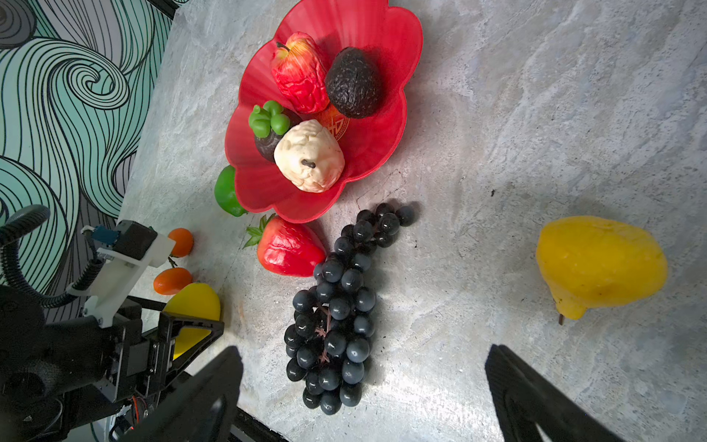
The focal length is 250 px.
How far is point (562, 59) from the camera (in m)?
0.20
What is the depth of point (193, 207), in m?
0.42
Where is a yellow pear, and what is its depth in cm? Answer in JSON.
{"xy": [602, 263], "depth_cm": 12.6}
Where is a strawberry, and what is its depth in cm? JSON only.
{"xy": [291, 249], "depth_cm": 24.6}
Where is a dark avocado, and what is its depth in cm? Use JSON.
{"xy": [354, 83], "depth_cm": 22.9}
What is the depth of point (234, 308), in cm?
32.5
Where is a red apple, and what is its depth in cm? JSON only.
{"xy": [300, 62], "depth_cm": 25.4}
